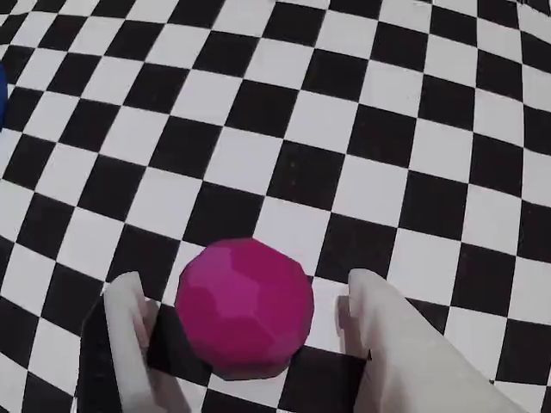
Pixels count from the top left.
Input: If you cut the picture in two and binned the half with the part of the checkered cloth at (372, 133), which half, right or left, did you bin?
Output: Right.
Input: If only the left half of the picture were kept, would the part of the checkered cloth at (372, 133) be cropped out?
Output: Yes.
